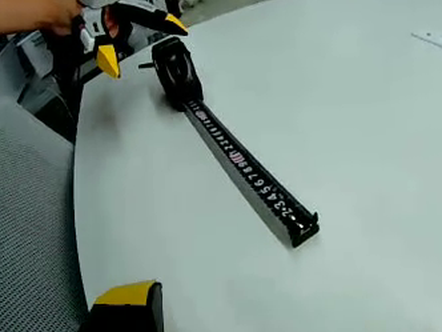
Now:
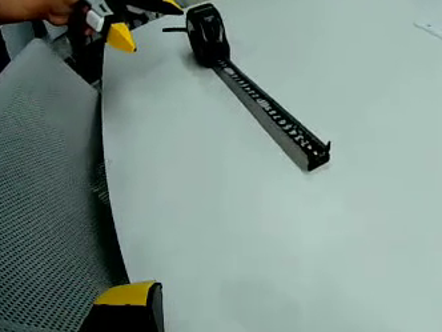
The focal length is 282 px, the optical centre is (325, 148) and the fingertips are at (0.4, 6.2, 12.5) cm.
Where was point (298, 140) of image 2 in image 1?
[279, 208]
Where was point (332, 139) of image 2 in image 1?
[321, 200]
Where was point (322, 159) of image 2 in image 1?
[310, 232]
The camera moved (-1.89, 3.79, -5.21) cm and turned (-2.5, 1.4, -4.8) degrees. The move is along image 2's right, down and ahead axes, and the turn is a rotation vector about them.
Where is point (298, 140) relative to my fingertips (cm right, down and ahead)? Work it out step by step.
In image 1: (279, 208)
Lens distortion: small
With the camera's turn undone = (279, 208) rotated by (2.5, -1.4, 4.8) degrees = (268, 191)
Shift in y = 191 - 140 = 51 px
Pixels from centre = 191 - 148 = 43 px
Depth = (focal length * move down - pixels from centre * move ahead) / shift = (282 * 3.79 - 43 * (-5.21)) / 51 = (1068.78 - (-224.03)) / 51 = 1292.81 / 51 = 25.3 cm
Right of the camera = (x - centre x) * depth / focal length = (298 - 325) * 25.3 / 282 = -2.4 cm
Down from the camera = (y - centre y) * depth / focal length = (140 - 148) * 25.3 / 282 = -0.7 cm
Offset = (right, down, depth) - fingertips = (-2.4, -0.7, 25.3) - (0.4, 6.2, 12.5) = (-2.8, -6.9, 12.8) cm
Is that point where the fingertips would close? no
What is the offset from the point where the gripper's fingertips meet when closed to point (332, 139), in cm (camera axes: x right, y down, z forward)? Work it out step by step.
In image 1: (321, 200)
Lens distortion: small
With the camera's turn undone = (321, 200) rotated by (2.5, -1.4, 4.8) degrees = (310, 187)
Shift in y = 187 - 139 = 48 px
Pixels from centre = 187 - 148 = 39 px
Depth = (focal length * move down - pixels from centre * move ahead) / shift = (282 * 3.79 - 39 * (-5.21)) / 48 = (1068.78 - (-203.19)) / 48 = 1271.97 / 48 = 26.5 cm
Right of the camera = (x - centre x) * depth / focal length = (332 - 325) * 26.5 / 282 = 0.7 cm
Down from the camera = (y - centre y) * depth / focal length = (139 - 148) * 26.5 / 282 = -0.8 cm
Offset = (right, down, depth) - fingertips = (0.7, -0.8, 26.5) - (0.4, 6.2, 12.5) = (0.3, -7.0, 14.0) cm
Is that point where the fingertips would close? no
